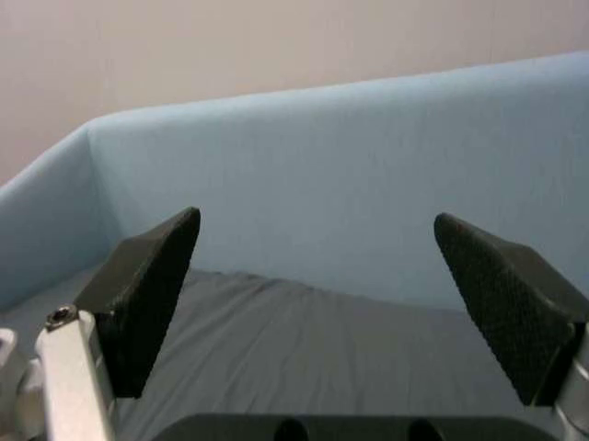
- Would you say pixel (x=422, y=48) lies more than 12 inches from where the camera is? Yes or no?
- yes
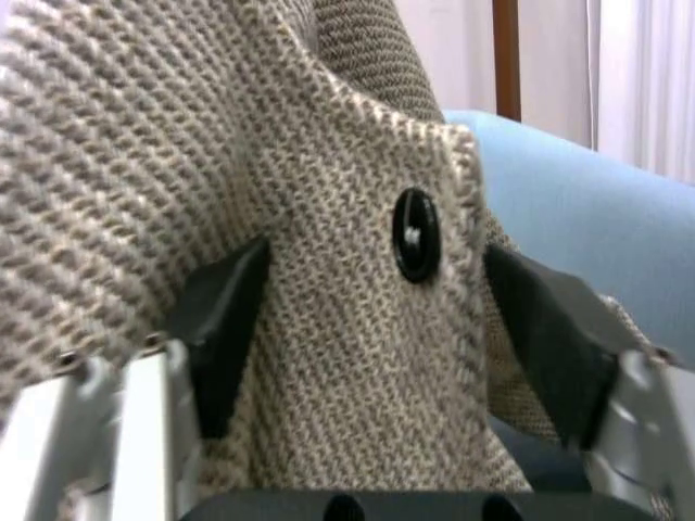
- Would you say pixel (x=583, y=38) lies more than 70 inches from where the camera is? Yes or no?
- no
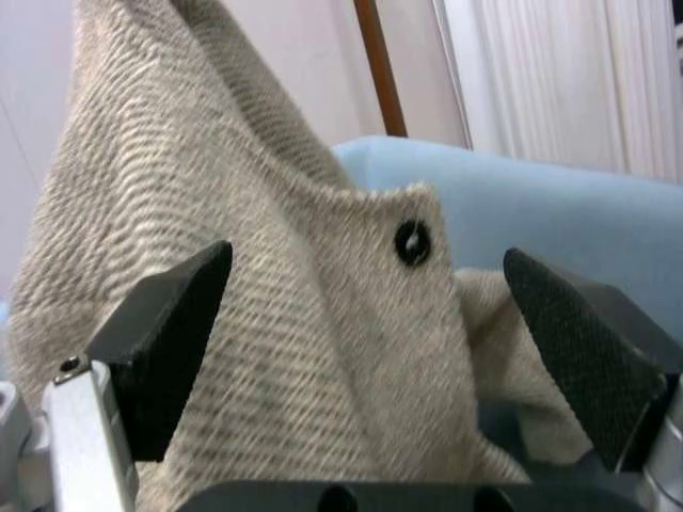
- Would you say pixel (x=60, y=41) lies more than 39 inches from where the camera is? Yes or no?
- no
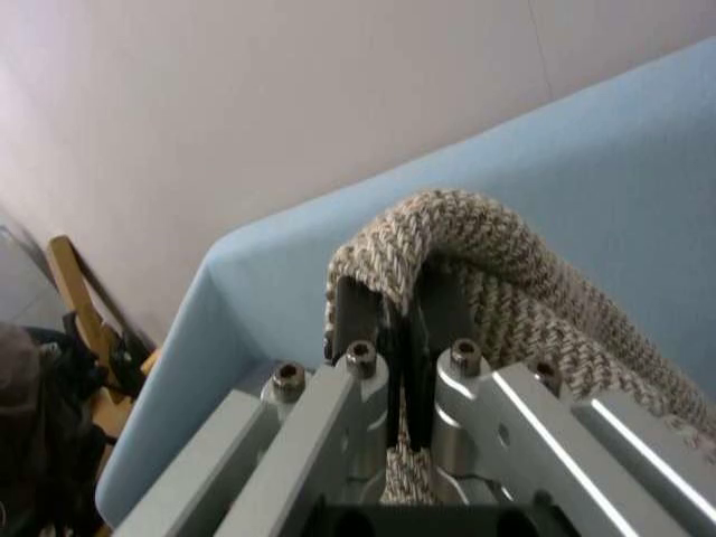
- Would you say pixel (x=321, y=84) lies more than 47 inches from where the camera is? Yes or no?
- no
